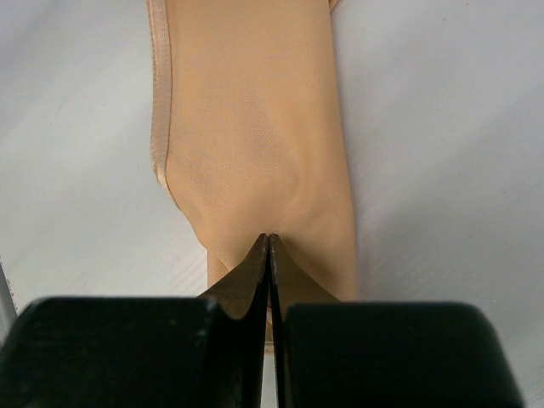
Tell me the along-axis distance from the gripper's tips to the peach-orange cloth napkin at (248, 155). Use a full sentence.
Answer: Along the gripper's pointing direction, the peach-orange cloth napkin lies ahead of the fingertips by 4.4 cm.
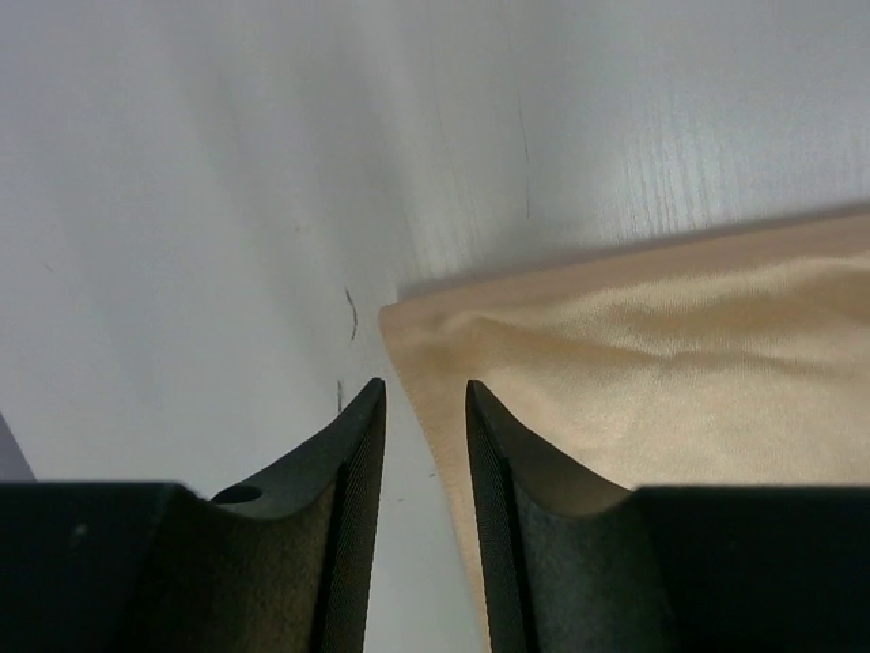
Tell me the along-axis distance from the gripper's tips to the cloth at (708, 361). Use a full sentence.
Answer: Along the gripper's pointing direction, the cloth lies ahead of the fingertips by 2.1 cm.
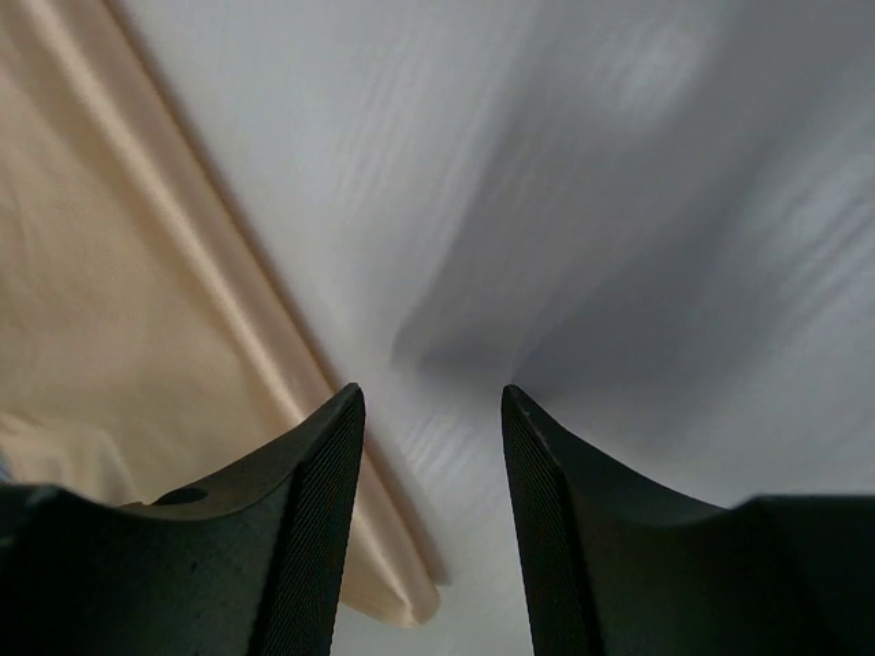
Tell me the along-axis distance from the gripper's tips to the cloth at (156, 358). Use a full sentence.
Answer: Along the gripper's pointing direction, the cloth at (156, 358) lies ahead of the fingertips by 4.8 cm.
